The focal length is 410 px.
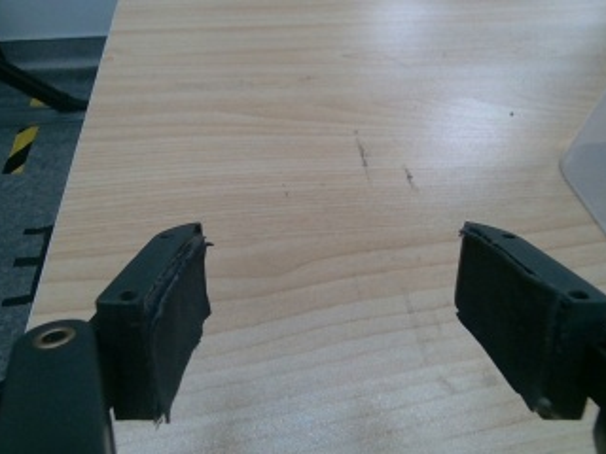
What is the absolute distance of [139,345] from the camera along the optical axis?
0.219ft

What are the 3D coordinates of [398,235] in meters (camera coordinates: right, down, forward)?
(0.043, 0.004, 0.187)

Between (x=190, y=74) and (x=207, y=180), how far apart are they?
9.5 centimetres

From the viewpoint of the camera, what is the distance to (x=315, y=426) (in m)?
0.135

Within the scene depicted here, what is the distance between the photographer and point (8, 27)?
3.906ft

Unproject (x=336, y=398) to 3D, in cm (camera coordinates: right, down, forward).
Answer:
(1.1, 5.9, 14.1)

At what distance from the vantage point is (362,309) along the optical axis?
6.40 inches

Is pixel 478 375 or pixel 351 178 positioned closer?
pixel 478 375

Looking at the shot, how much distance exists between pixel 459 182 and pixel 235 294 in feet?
0.414

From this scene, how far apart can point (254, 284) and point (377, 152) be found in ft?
0.338

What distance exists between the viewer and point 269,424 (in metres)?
0.134

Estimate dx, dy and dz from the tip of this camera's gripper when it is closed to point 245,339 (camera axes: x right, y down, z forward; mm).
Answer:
(-28, 36, 39)

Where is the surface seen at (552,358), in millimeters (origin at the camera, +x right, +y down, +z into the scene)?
(44, 23, 73)

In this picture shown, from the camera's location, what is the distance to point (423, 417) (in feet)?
0.456

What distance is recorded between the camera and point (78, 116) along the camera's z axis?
1129mm

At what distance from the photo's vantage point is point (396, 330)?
0.158 meters

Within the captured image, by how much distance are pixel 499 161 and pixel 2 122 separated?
4.298ft

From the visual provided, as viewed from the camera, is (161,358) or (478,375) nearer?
(161,358)

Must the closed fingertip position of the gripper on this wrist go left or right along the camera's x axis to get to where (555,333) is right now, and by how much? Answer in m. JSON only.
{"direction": "right", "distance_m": 0.037}

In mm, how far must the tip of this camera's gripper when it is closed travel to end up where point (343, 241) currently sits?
71

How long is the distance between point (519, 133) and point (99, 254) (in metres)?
0.231

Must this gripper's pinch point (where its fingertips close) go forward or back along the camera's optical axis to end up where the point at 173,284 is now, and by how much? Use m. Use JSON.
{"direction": "back", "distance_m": 0.036}

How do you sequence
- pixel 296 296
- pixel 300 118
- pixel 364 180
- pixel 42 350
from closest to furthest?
pixel 42 350 → pixel 296 296 → pixel 364 180 → pixel 300 118

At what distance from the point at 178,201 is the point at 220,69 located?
0.115 m

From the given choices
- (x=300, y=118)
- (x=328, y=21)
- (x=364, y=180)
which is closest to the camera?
(x=364, y=180)

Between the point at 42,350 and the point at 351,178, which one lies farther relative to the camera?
the point at 351,178

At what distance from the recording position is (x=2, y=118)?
43.57 inches
